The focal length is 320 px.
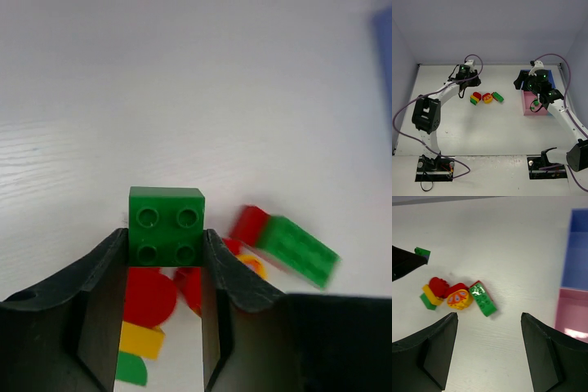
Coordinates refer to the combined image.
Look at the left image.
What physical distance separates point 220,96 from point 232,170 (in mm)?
64

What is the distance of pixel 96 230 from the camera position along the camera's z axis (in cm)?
23.3

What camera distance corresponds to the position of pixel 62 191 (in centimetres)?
22.5

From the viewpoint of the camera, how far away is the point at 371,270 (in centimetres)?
33.5

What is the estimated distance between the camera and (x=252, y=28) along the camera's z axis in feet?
0.951

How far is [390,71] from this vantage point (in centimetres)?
33.7

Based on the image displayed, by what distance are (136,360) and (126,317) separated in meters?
0.031

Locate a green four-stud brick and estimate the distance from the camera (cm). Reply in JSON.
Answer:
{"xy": [166, 225], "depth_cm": 12.7}

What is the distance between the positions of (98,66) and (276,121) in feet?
0.528

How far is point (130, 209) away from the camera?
0.407ft

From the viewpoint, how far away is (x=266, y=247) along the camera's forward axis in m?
0.246

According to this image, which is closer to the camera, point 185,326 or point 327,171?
point 185,326

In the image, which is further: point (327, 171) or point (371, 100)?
point (371, 100)

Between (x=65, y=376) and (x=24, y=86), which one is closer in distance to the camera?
(x=65, y=376)

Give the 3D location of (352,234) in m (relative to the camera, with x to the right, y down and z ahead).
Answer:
(0.155, 0.039, 0.326)

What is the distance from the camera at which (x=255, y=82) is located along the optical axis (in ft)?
0.949

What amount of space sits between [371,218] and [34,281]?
0.320 m

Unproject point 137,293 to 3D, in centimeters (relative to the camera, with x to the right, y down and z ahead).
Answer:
(-4.0, 6.6, 21.2)
